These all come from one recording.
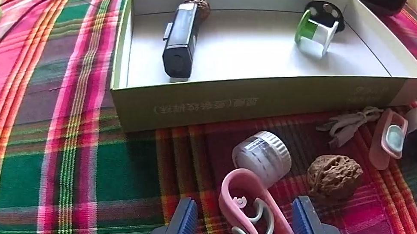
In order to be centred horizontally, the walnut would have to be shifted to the left.
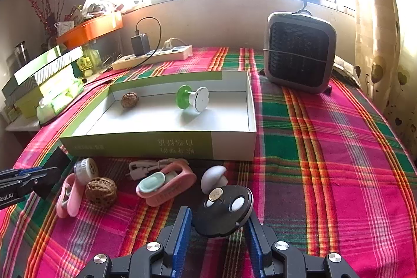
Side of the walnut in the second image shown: left.
